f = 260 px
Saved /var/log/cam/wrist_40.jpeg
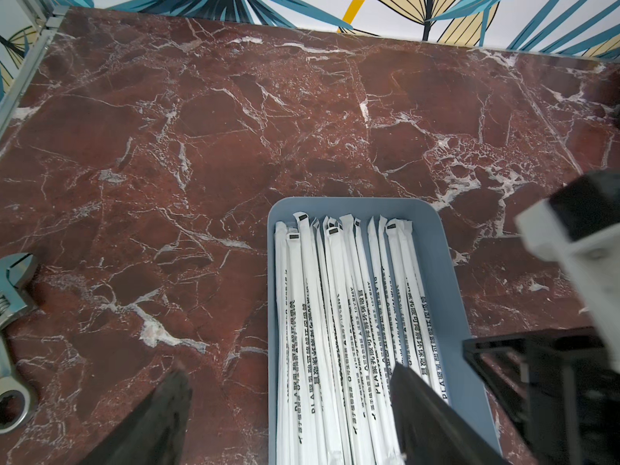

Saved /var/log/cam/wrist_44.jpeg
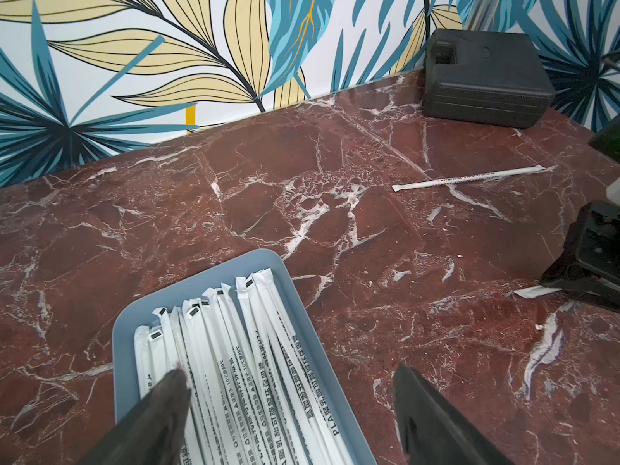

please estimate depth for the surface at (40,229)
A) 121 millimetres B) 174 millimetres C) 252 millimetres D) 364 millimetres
D
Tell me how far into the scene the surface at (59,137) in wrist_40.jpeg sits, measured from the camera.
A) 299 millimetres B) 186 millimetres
A
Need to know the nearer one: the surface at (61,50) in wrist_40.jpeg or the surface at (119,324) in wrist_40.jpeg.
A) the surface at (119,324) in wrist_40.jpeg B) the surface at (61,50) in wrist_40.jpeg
A
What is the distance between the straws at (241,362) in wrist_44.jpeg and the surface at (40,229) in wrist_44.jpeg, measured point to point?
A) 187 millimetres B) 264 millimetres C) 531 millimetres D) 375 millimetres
D
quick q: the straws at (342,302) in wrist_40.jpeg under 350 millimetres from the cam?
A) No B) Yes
B
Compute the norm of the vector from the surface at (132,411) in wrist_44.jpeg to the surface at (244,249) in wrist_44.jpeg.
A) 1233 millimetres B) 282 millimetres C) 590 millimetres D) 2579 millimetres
B
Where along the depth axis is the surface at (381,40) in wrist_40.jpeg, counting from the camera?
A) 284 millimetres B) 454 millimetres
B
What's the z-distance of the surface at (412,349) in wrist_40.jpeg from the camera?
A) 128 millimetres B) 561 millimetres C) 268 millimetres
C
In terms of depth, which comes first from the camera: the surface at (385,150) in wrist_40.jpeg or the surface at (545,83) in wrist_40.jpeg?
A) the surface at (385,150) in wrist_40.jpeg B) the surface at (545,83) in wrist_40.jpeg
A
